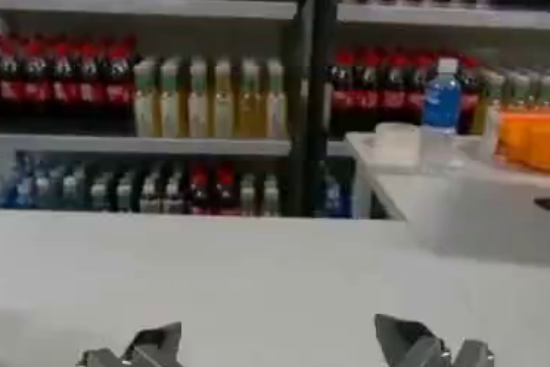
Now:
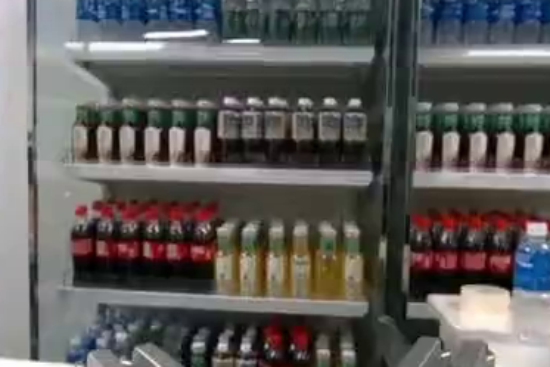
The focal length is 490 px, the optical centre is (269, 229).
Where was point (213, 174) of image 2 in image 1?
[125, 4]
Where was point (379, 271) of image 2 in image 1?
[301, 110]
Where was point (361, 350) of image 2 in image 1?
[284, 187]
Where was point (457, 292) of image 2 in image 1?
[373, 130]
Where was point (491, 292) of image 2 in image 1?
[403, 129]
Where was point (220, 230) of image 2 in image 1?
[138, 68]
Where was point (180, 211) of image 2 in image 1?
[92, 47]
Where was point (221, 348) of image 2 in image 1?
[148, 190]
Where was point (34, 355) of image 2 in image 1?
out of view
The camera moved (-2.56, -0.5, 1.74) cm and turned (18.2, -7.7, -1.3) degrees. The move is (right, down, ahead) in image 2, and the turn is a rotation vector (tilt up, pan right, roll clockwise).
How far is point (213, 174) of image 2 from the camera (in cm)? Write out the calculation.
Same point in image 1: (125, 4)
Lens distortion: small
With the camera's turn undone = (125, 4) rotated by (-18.2, 7.7, 1.3) degrees = (207, 175)
Parallax in x = 207 - 213 = -6 px, too small to triangulate
Depth ≈ 136.7 cm
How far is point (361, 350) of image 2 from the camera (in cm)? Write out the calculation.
Same point in image 1: (284, 187)
Lens distortion: small
With the camera's turn undone = (284, 187) rotated by (-18.2, 7.7, 1.3) degrees = (351, 347)
Parallax in x = 351 - 361 = -10 px
Pixels from centre = 351 - 269 = 82 px
Depth = (focal length * move right - pixels from centre * move ahead) / parallax = (490 * (-2.56) - 82 * 1.74) / (-10) = (-1254.4 - 142.68) / (-10) = -1397.08 / (-10) = 139.7 cm
